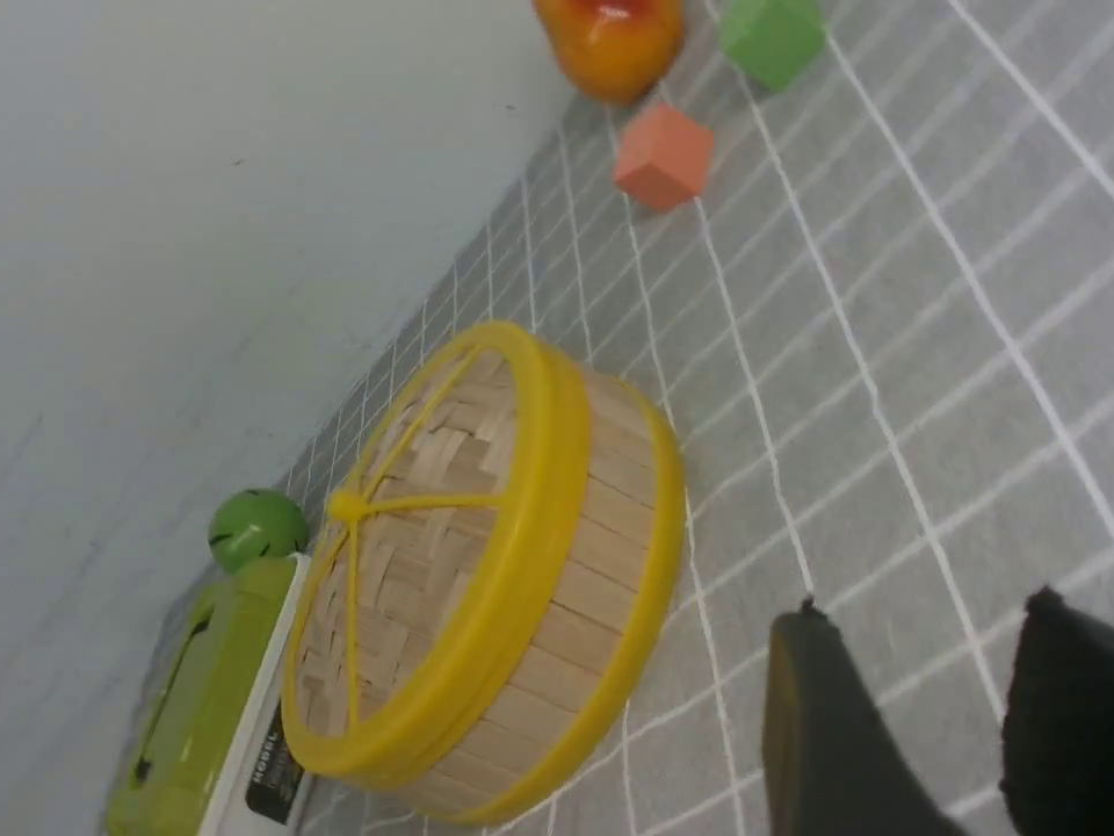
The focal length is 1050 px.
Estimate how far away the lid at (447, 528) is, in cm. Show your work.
Actual size ≈ 20.1 cm
Edges: (357, 780), (519, 328)
Apparent size = √((519 - 357)² + (780 - 328)²) = 480 px
Distance = focal length × actual size / apparent size = 1050 × 20.1 / 480 = 44.0 cm
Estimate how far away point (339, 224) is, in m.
0.86
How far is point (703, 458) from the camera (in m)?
0.47
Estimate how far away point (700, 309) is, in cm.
52.9
